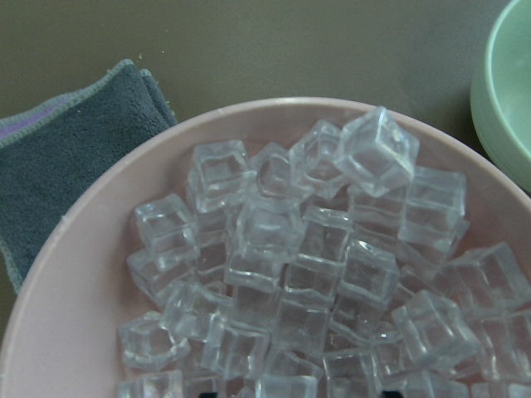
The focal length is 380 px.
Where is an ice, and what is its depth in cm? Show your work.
Position in the image: (377, 152)
Edge pixels: (347, 124), (408, 182)
Apparent span = sqrt((408 - 347)**2 + (182 - 124)**2) = 84 px
Real span ~ 3.4 cm
Depth = focal length * real span / apparent span = 380 * 3.4 / 84 = 15.4 cm
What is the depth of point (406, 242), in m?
0.159
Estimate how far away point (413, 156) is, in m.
0.150
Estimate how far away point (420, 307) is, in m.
0.159
